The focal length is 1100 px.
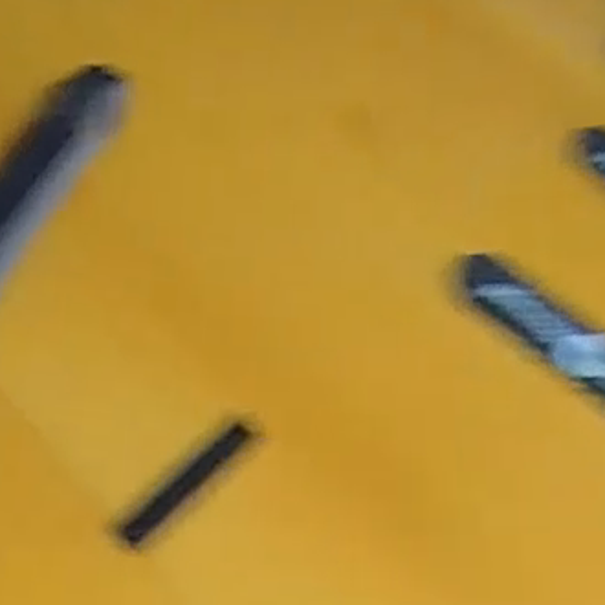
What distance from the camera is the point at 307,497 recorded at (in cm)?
30.4

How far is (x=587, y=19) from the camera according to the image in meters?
0.39

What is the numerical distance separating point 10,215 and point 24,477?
0.229 feet

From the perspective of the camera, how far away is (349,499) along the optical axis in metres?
0.30

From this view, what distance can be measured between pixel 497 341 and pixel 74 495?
129 millimetres

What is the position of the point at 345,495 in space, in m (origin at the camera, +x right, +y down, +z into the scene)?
(0.011, 0.051, 0.305)

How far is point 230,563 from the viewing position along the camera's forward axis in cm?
29.4

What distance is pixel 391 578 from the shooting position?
0.30 meters

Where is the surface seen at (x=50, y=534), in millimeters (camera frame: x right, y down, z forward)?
(-66, 60, 293)

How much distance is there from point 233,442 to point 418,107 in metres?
0.14

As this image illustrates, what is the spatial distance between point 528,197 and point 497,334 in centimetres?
5.4

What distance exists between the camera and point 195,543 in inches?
11.63

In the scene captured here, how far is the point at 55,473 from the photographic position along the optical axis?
298mm

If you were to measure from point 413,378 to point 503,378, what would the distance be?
2.6 centimetres

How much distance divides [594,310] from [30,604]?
183mm

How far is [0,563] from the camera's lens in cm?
28.9

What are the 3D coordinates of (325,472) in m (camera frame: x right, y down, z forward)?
(0.006, 0.045, 0.308)

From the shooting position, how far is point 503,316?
1.084 feet
